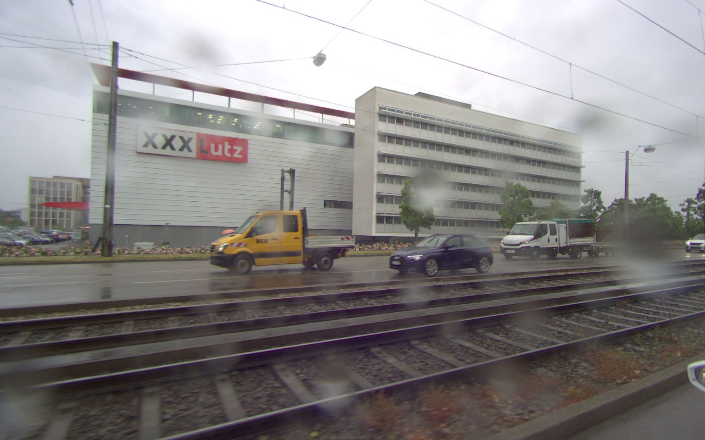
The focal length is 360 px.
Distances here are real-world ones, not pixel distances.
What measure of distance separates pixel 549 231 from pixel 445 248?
11384 millimetres

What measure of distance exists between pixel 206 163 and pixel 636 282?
65899 mm

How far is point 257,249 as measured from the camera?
13.5 meters

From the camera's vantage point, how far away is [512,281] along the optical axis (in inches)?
431

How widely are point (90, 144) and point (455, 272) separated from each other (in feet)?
214

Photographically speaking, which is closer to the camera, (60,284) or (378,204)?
(60,284)

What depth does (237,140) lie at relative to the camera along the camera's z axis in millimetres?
67291

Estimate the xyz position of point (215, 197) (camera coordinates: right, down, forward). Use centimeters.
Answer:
(-2557, -439, 6605)

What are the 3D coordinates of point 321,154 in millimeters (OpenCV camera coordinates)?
(-6966, -13701, 75592)

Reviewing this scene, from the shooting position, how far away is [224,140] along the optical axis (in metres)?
66.3

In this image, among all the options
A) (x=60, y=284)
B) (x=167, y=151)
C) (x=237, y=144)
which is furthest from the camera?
(x=237, y=144)

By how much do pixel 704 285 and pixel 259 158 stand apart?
220 ft

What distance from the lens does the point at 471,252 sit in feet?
44.3

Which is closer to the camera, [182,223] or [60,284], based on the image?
[60,284]

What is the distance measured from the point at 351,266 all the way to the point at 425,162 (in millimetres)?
55224

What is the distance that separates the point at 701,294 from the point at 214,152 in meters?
67.3

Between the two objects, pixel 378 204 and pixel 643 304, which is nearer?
pixel 643 304

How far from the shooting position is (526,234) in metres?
20.6

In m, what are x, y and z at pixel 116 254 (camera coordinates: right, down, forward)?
(-12.62, 1.62, 19.12)

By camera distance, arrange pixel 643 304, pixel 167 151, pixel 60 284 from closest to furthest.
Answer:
pixel 643 304
pixel 60 284
pixel 167 151

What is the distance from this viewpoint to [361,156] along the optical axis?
214 ft

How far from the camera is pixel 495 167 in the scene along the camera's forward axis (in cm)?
7481

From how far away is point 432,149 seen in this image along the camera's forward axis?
67.8 m
